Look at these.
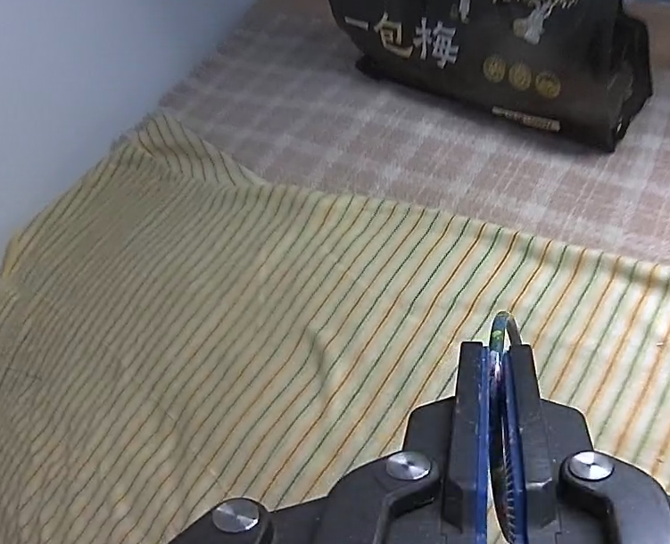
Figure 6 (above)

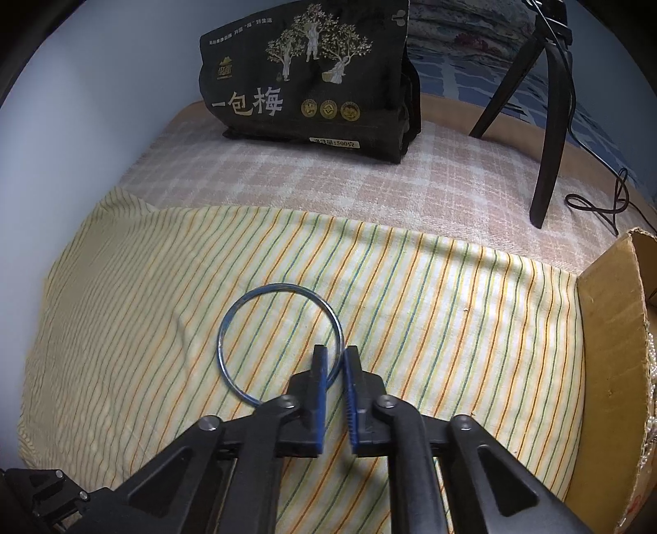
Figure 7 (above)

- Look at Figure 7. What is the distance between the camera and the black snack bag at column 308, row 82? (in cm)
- About 15.7 centimeters.
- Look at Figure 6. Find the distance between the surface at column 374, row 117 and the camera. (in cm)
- About 38.3 centimeters.
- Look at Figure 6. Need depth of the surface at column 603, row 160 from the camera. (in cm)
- About 29.4 centimeters.
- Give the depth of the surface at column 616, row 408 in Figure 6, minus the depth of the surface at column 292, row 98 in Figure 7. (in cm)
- 3.9 centimeters.
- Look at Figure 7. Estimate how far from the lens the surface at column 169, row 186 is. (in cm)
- About 22.5 centimeters.
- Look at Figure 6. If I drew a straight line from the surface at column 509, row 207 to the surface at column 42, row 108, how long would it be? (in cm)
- About 41.0 centimeters.
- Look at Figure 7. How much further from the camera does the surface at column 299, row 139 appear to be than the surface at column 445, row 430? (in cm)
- About 14.0 centimeters.
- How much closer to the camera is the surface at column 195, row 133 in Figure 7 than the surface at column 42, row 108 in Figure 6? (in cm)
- 14.5 centimeters.
